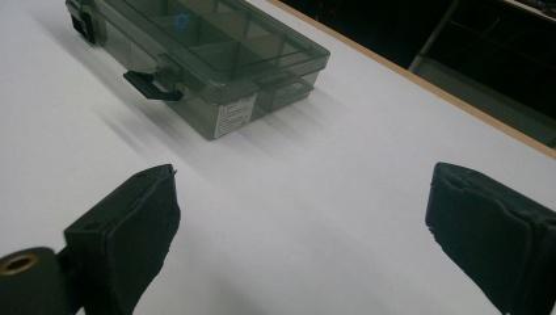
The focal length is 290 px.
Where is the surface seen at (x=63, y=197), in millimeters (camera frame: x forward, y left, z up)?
(142, 107, -20)

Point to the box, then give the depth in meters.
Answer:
(211, 55), 0.198 meters

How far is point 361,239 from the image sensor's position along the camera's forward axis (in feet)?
0.584

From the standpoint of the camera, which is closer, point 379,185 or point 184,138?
point 184,138

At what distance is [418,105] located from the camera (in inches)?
13.45

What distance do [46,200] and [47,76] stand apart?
11.0cm

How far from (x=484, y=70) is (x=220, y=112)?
1.715 meters

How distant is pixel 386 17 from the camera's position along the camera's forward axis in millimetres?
1631

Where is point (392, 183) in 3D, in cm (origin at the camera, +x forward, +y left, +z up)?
(22.6, -9.2, -2.0)

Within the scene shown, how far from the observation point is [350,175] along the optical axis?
0.218 metres

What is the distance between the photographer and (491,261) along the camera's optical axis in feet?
0.223

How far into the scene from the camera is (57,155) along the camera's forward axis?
6.19 inches

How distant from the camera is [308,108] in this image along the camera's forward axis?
0.268 meters

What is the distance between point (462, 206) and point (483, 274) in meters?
0.017

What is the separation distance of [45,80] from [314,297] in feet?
0.733

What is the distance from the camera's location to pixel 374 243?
17.9 centimetres

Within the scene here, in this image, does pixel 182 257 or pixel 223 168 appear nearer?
pixel 182 257

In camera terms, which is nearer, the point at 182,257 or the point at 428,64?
the point at 182,257
